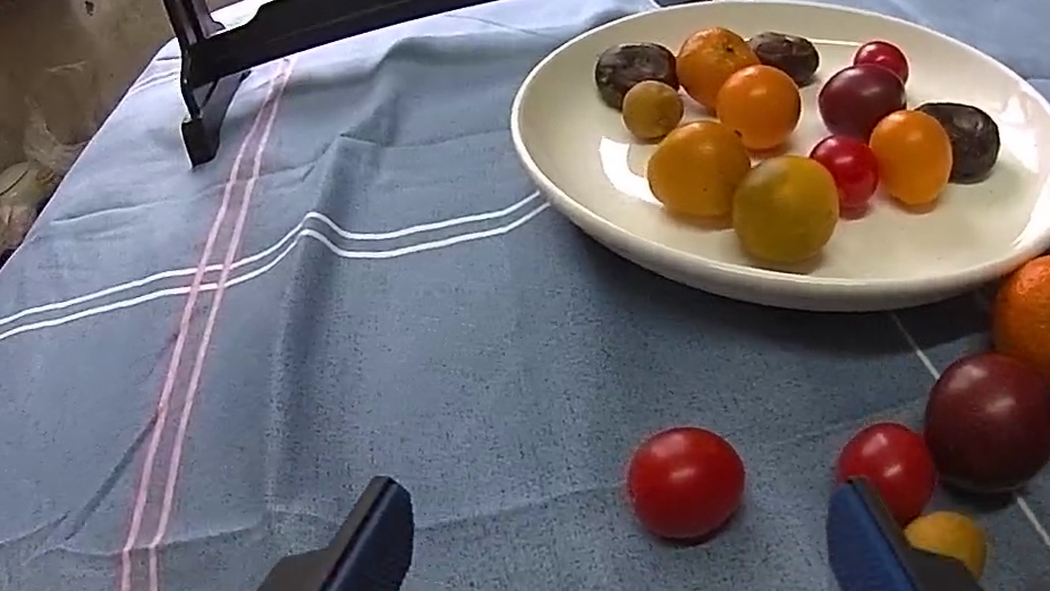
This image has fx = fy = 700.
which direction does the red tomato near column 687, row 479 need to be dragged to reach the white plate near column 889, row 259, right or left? right
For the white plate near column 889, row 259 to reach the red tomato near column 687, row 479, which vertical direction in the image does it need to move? down
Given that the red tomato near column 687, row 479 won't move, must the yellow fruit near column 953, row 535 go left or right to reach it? left
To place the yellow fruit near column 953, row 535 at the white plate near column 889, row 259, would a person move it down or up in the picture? up
